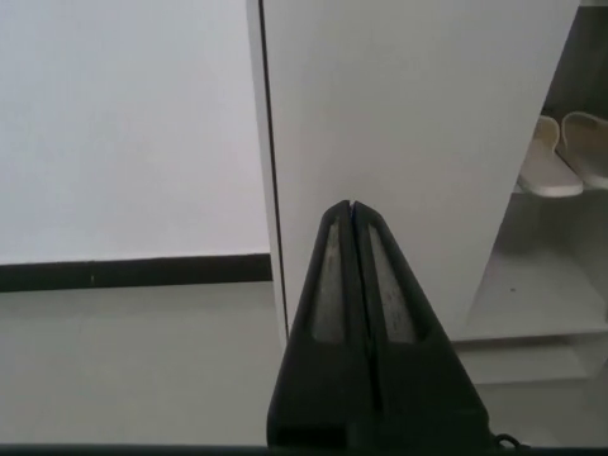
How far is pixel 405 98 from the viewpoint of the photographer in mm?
324

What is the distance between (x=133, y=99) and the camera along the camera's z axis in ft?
1.941

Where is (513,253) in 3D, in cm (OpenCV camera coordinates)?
(34.0, 4.2, 66.6)

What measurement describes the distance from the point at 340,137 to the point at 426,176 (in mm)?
91

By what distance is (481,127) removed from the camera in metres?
0.346

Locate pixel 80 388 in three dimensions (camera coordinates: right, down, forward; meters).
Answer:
(-0.347, 0.249, 0.654)

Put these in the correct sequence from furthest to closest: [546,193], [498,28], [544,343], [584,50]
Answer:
[544,343] → [584,50] → [546,193] → [498,28]

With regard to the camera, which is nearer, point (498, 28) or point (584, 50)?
point (498, 28)

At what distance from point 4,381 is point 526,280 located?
829mm

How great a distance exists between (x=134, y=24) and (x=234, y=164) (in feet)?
0.741

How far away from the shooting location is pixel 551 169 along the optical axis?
1.536ft

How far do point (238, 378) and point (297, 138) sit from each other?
45.6cm

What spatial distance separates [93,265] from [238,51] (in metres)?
0.480

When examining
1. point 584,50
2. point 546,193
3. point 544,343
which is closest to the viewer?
point 546,193

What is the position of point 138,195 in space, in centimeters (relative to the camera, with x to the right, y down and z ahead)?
(-27.0, -5.3, 69.0)

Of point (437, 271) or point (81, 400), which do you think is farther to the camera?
point (81, 400)

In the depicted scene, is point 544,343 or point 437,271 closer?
point 437,271

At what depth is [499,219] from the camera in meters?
0.415

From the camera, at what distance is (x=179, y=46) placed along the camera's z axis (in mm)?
549

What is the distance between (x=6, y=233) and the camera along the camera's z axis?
28.75 inches

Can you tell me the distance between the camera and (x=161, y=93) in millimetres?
587

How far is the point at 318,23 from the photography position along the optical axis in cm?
28.4

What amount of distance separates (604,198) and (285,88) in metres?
0.518
